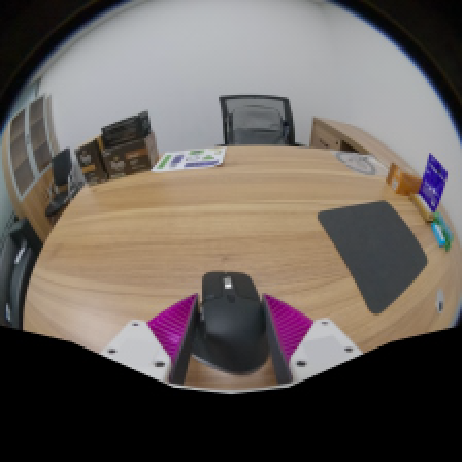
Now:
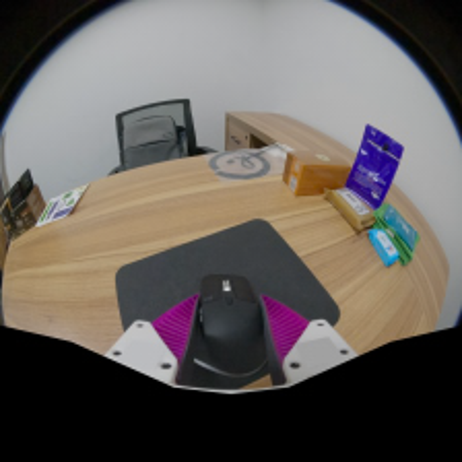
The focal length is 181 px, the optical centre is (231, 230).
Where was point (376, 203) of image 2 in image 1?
[433, 208]
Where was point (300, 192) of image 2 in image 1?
[398, 191]
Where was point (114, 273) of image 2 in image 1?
[314, 214]
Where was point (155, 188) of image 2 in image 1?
[309, 165]
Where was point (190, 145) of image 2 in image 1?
[290, 139]
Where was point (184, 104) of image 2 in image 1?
[284, 102]
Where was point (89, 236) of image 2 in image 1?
[267, 186]
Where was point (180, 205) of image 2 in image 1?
[337, 181]
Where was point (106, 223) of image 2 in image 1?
[281, 180]
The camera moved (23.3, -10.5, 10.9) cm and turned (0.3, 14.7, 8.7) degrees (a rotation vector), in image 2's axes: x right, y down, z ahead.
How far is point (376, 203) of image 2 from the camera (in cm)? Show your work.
Match in image 1: (433, 208)
Lens distortion: too large to triangulate
Estimated depth ~ 34.3 cm
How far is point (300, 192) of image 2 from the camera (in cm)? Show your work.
Match in image 1: (398, 191)
Lens distortion: too large to triangulate
Estimated depth ~ 35.6 cm
